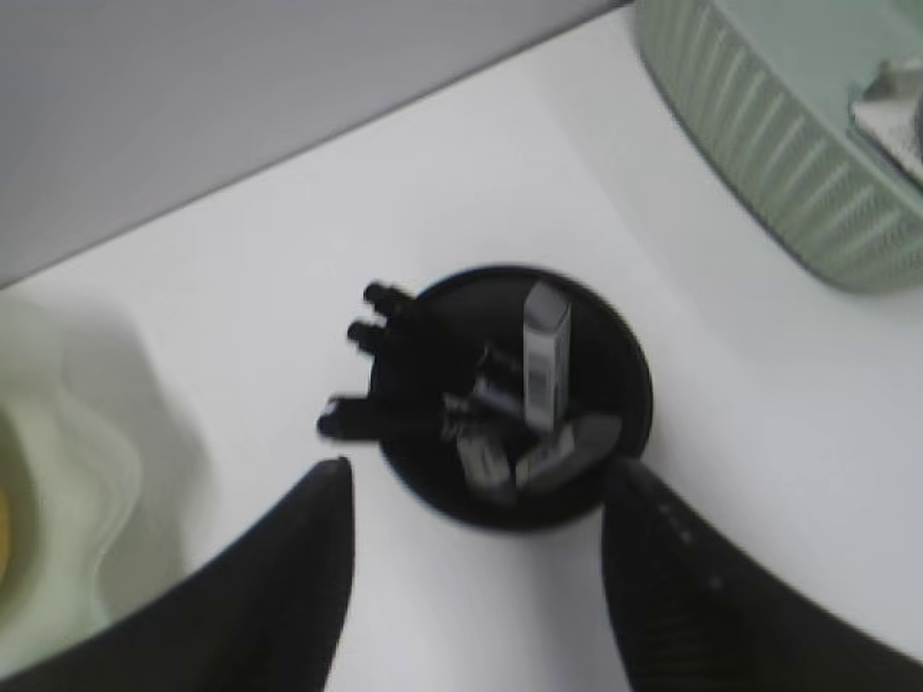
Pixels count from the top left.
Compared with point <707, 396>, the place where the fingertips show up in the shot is lower.
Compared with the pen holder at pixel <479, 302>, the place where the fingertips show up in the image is lower.
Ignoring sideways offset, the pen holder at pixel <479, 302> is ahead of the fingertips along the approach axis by 8 cm.
